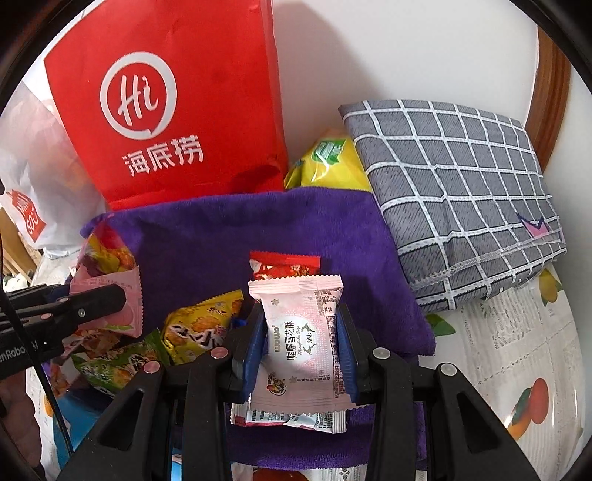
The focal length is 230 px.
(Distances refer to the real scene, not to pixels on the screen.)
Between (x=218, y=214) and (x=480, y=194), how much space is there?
27.8 centimetres

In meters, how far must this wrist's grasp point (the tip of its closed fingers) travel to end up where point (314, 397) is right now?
0.050

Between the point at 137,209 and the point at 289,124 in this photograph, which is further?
the point at 289,124

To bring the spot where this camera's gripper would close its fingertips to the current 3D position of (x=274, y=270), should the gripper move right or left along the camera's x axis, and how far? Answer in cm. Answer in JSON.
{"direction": "left", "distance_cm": 2.0}

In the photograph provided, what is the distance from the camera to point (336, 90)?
234 mm

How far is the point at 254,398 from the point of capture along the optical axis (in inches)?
3.57

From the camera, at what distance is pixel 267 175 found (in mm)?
200

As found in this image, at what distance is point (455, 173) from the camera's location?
0.192 metres

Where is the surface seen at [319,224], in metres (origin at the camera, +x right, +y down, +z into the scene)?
(0.017, -0.024, 0.199)

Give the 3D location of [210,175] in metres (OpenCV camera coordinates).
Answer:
(-0.083, -0.070, 0.190)

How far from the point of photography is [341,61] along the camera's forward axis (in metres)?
0.203

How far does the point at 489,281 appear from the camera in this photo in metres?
0.139

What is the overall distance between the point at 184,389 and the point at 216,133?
6.92 inches

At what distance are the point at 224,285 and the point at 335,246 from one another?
3.84 inches

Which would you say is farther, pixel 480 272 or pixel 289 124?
pixel 289 124

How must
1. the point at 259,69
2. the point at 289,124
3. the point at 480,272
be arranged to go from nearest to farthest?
the point at 259,69 < the point at 480,272 < the point at 289,124

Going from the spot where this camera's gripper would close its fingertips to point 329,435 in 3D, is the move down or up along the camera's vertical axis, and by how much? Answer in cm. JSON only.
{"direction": "down", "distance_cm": 6.9}

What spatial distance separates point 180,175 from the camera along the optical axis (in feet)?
0.610

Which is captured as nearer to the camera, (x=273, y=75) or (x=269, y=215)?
(x=273, y=75)

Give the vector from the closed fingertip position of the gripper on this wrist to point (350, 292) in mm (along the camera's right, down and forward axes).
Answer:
(36, -7, 36)

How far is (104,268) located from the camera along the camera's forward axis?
12.8cm

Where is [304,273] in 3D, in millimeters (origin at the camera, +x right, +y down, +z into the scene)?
(3, 16, 167)

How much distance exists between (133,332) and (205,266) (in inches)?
3.57

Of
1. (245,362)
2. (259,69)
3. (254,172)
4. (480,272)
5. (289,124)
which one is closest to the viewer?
(245,362)

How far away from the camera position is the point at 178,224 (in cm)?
21.5

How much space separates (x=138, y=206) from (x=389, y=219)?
26.1 centimetres

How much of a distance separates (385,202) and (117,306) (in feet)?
0.708
